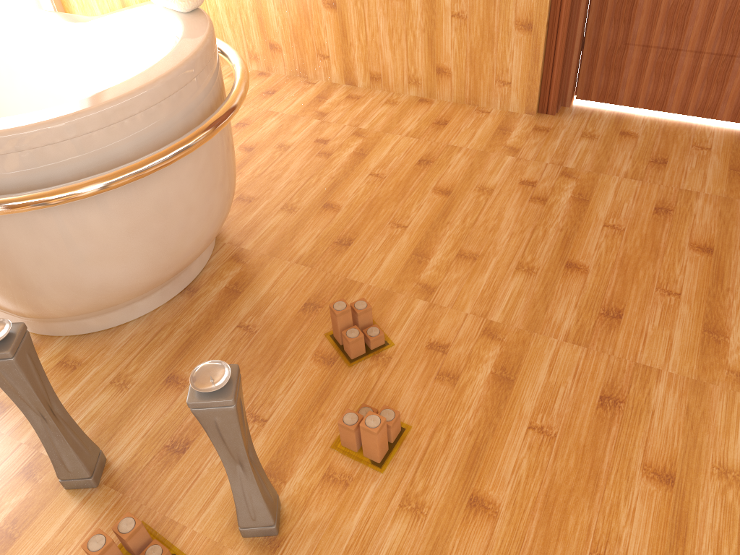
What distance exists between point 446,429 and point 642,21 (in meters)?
1.74

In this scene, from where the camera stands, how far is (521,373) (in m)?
1.61

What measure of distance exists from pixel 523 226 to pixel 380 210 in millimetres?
476

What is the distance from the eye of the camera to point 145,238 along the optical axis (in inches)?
62.3

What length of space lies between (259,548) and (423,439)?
1.41 ft

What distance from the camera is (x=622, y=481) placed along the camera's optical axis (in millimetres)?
1378

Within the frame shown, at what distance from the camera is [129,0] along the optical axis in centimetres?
319

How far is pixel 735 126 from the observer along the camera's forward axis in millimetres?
2429

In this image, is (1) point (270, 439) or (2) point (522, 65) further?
(2) point (522, 65)

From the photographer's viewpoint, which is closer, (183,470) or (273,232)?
(183,470)

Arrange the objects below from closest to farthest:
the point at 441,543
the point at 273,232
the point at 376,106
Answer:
the point at 441,543
the point at 273,232
the point at 376,106

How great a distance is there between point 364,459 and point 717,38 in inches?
76.6

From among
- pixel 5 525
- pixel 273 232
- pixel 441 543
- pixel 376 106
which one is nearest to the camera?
pixel 441 543

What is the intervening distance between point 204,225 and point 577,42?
1.62 m

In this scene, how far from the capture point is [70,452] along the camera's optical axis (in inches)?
53.9

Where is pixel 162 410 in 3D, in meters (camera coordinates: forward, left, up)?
(1.60, 0.52, -0.33)

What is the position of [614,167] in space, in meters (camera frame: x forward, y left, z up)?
(2.28, -0.87, 0.39)

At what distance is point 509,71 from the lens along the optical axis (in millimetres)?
2526

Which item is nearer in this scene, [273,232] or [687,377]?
[687,377]

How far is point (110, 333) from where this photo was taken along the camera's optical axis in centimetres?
182

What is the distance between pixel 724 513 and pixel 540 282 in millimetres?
755

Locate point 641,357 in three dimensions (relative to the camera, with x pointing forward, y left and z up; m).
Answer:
(1.63, -0.69, -0.20)

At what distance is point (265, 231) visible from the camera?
2.13 m
